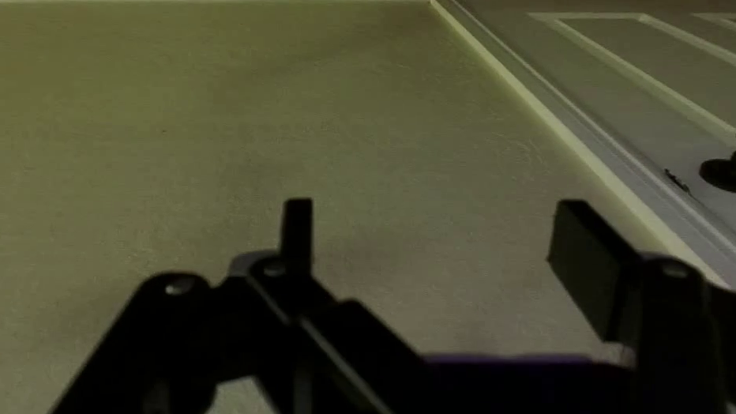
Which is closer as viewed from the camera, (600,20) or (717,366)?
(717,366)

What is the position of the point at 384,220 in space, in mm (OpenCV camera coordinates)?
(14, 11, 511)

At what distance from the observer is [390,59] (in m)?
0.895

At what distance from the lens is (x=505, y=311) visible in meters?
0.419

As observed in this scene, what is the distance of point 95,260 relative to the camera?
1.435 ft

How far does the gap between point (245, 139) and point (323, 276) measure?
25.1cm

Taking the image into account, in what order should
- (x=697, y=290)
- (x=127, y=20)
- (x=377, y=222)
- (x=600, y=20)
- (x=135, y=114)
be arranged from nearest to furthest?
(x=697, y=290) < (x=377, y=222) < (x=135, y=114) < (x=127, y=20) < (x=600, y=20)

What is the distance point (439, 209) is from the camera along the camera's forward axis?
52.9cm

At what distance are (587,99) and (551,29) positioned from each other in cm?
35.9

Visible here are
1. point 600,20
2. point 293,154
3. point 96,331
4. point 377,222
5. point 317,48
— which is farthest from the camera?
point 600,20

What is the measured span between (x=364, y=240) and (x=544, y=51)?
2.073ft

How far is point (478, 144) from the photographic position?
65.1 centimetres

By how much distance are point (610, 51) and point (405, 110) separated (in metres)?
0.457

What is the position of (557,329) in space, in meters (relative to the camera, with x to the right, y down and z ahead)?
(0.128, 0.083, 0.407)

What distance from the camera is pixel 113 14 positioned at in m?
1.051

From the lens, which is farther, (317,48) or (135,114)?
(317,48)

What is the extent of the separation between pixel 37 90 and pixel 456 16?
2.384ft

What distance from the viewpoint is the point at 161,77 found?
2.558 ft

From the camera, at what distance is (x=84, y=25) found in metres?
0.981

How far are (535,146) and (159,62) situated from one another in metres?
0.542

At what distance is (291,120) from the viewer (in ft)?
2.238

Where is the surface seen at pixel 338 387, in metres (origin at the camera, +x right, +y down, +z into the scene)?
(-0.005, 0.028, 0.091)

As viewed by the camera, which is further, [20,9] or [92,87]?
[20,9]
